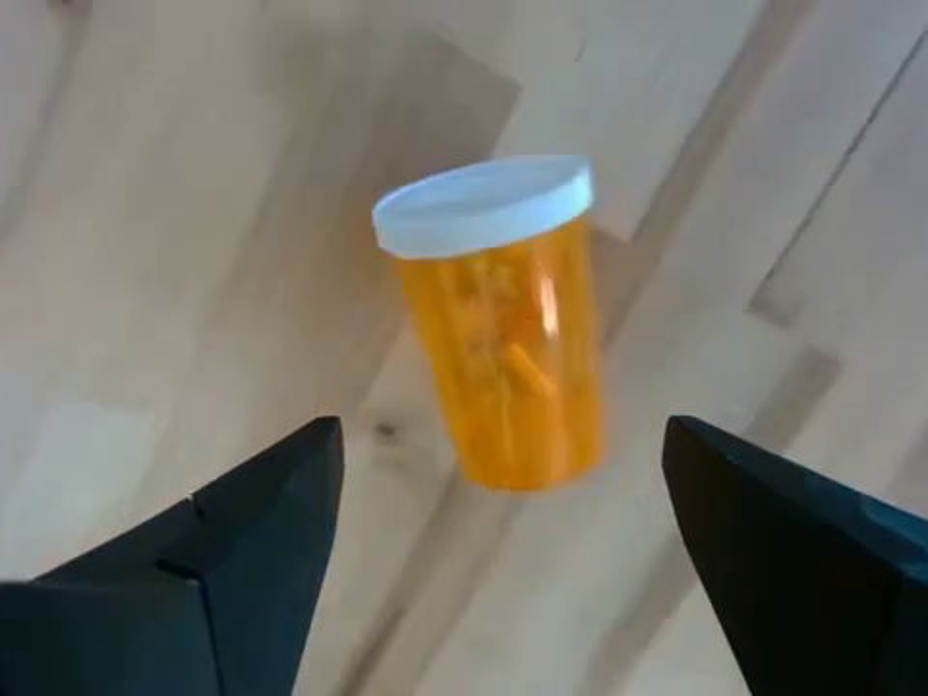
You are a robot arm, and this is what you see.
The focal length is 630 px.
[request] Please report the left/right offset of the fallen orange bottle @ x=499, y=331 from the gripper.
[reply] Left by 0.1 inches
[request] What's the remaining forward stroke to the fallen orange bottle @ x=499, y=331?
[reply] Approx. 1.2 inches
